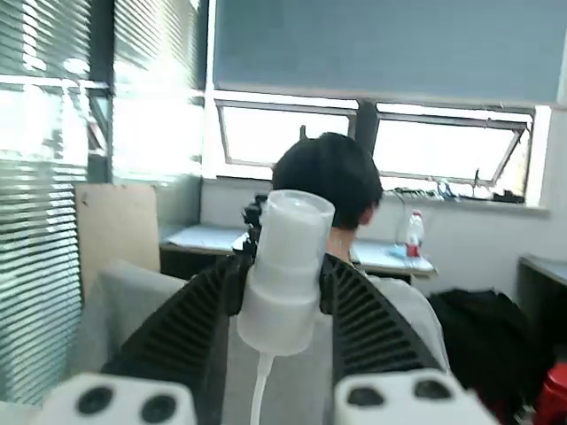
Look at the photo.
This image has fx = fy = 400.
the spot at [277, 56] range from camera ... 201.5 cm.
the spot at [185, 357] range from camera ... 9.0 cm.
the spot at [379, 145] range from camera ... 227.6 cm.
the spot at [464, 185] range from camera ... 228.5 cm.
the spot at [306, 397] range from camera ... 47.1 cm.
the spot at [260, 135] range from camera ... 220.6 cm.
